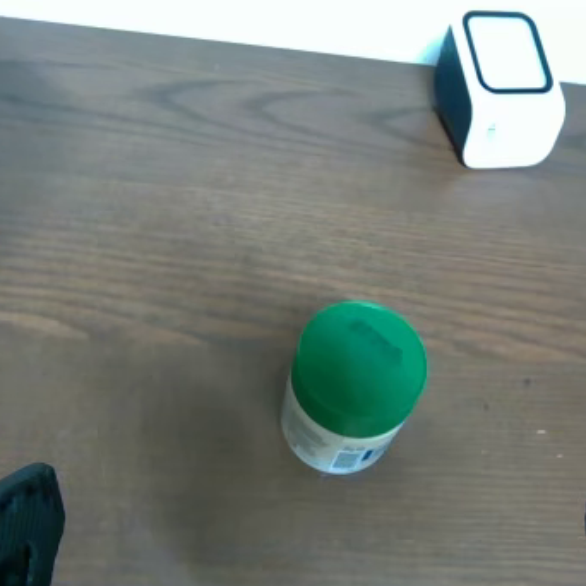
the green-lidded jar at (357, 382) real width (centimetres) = 6.1
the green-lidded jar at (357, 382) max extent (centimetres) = 9.9
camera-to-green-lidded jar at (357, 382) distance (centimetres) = 26.5
